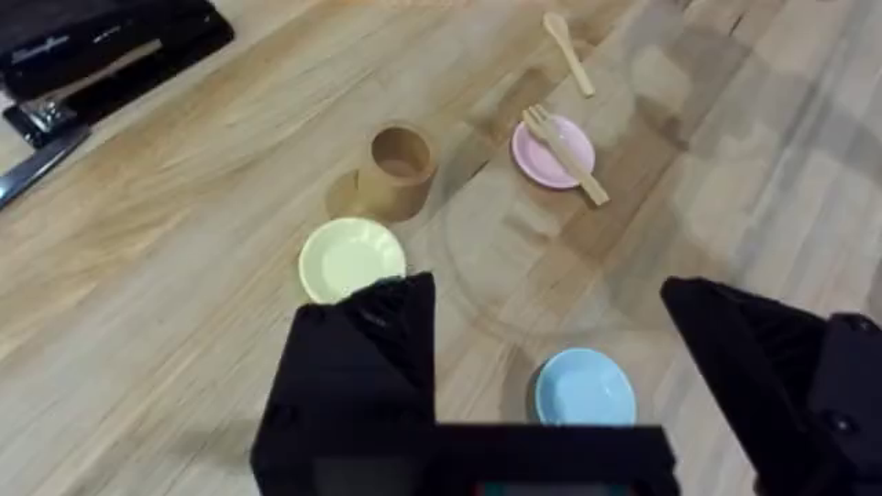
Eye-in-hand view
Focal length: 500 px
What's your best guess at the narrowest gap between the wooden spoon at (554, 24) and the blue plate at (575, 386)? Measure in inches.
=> 10.3
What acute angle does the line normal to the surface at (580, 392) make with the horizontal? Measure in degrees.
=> 88
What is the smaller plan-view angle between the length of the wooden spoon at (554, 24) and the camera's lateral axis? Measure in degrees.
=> 76
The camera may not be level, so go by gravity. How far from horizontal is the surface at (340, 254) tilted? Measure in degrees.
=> 3
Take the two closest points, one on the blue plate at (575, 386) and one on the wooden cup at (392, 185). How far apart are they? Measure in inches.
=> 6.0
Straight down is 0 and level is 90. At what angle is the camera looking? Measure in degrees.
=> 26
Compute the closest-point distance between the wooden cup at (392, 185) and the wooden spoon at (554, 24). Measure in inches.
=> 8.2
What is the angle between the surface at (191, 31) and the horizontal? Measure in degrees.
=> 82
